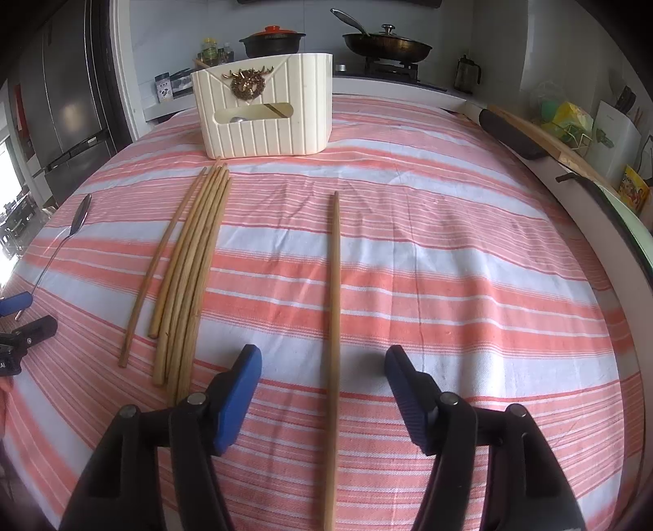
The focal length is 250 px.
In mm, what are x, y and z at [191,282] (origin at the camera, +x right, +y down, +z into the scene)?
(-85, 0, 148)

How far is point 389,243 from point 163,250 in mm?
175

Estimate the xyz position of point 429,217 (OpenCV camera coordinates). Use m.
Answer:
(0.090, -0.054, 0.193)

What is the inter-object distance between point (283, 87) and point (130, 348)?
26.7 centimetres

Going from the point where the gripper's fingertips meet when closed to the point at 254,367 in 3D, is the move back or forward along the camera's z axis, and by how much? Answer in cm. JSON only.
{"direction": "back", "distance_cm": 2.5}

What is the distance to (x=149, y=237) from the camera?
0.600 ft

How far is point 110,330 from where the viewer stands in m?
0.125

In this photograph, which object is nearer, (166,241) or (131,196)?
(166,241)

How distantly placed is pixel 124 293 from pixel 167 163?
9.52 inches

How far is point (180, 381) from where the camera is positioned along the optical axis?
0.109 metres

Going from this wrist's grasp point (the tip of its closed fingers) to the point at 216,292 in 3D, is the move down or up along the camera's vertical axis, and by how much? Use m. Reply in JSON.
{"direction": "up", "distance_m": 0.030}

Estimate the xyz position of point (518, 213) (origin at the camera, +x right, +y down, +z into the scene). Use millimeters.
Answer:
(216, -76, 206)

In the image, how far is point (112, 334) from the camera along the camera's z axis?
12.3 cm

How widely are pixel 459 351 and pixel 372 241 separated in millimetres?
95

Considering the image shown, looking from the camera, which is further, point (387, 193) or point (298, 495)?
point (387, 193)

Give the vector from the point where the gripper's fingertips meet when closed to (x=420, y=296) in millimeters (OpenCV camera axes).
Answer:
(58, -28, 15)

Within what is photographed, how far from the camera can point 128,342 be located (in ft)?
0.393

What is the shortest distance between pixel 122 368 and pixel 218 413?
0.098 metres

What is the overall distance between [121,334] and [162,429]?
0.102 meters

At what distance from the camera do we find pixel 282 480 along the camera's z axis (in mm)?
83

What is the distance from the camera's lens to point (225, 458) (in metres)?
0.087

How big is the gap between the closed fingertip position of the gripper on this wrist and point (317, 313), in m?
0.021

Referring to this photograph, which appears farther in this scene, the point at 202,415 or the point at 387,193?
the point at 387,193

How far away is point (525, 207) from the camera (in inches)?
8.49

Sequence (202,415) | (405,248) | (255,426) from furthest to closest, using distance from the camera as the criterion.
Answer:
(405,248) → (255,426) → (202,415)

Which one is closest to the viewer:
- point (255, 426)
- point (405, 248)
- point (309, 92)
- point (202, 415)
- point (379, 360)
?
point (202, 415)

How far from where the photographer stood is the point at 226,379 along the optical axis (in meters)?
0.086
